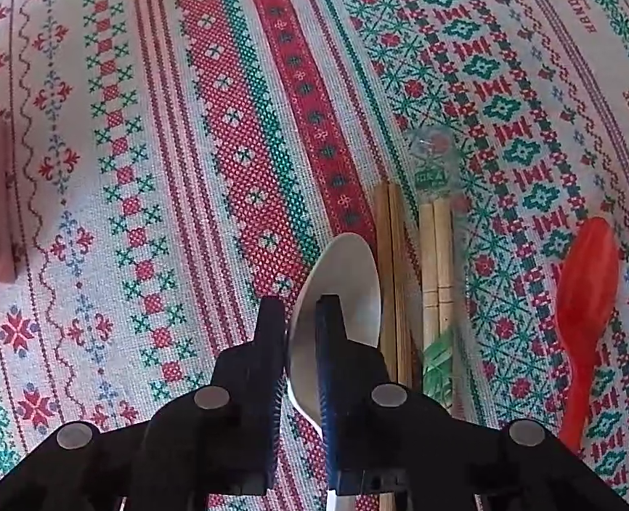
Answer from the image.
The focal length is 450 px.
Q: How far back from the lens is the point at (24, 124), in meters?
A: It's roughly 0.143 meters from the lens.
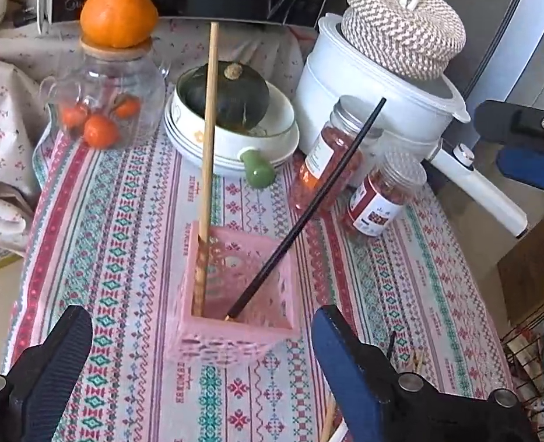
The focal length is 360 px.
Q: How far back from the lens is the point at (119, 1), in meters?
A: It's roughly 0.274 meters from the lens.
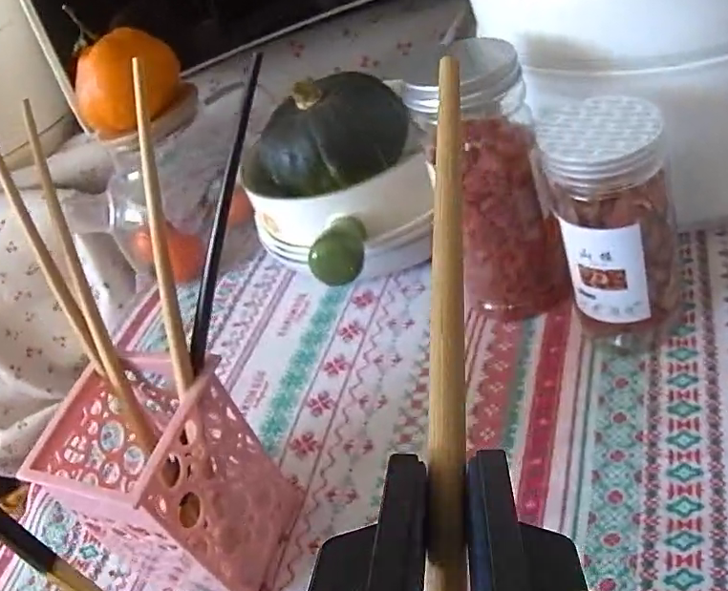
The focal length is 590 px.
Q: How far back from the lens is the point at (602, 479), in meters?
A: It's roughly 0.296 meters from the lens.
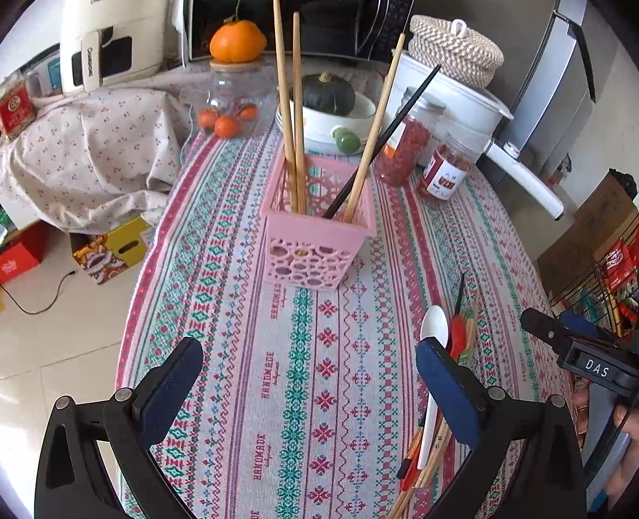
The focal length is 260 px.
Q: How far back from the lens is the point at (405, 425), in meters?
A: It's roughly 0.182 meters from the lens.
